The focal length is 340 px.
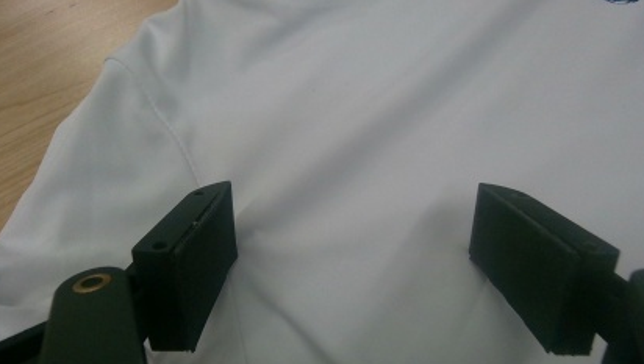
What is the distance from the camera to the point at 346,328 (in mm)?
94

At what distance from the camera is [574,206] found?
111 mm

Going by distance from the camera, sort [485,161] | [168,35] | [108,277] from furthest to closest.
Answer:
[168,35]
[485,161]
[108,277]

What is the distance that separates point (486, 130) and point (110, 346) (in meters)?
0.13

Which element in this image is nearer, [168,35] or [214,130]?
[214,130]

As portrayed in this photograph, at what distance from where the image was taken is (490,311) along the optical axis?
0.10 metres

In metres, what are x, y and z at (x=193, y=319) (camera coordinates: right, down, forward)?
(-0.026, 0.028, 0.068)

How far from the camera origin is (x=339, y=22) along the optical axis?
16.0 centimetres

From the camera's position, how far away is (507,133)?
0.417ft

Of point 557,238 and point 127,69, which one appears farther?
point 127,69

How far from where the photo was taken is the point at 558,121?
0.426ft

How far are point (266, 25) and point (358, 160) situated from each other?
8.5 cm

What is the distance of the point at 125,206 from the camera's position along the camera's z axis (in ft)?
0.37

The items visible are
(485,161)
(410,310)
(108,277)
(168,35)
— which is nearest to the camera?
(108,277)

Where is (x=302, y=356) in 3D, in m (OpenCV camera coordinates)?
(-0.005, 0.047, 0.090)

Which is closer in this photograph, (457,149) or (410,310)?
(410,310)

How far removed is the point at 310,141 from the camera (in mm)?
125

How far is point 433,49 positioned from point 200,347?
145mm

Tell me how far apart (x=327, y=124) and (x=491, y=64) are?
0.08 m

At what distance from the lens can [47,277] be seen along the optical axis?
96mm

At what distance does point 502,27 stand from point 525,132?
62 millimetres

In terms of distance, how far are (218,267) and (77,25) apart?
0.505ft

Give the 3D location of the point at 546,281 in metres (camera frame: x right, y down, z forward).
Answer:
(0.044, 0.020, 0.066)
